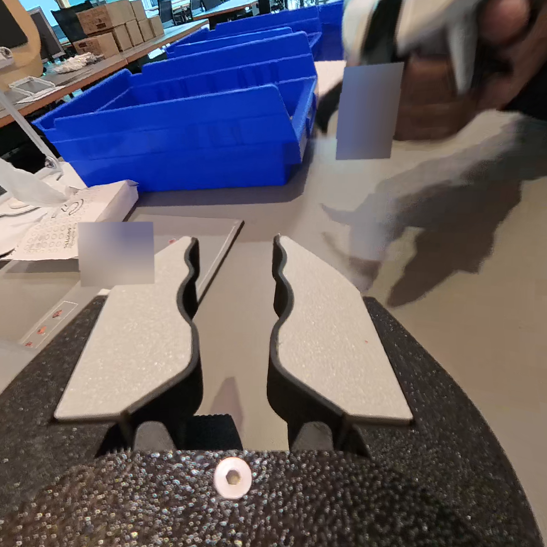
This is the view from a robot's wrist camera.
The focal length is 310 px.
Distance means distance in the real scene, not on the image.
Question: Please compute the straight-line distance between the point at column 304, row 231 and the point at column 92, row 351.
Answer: Looks like 0.227 meters.

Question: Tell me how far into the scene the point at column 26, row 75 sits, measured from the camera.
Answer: Roughly 1.470 meters from the viewpoint.

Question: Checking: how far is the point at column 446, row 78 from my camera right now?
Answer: It's 0.205 meters away.

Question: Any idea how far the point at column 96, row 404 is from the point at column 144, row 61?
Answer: It's about 2.795 meters.

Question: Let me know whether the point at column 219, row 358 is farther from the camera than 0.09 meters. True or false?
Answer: true

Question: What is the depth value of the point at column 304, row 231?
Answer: Its depth is about 0.280 meters.

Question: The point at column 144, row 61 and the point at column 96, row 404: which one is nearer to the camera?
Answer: That would be the point at column 96, row 404.

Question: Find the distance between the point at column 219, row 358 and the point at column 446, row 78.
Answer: They're about 0.226 meters apart.

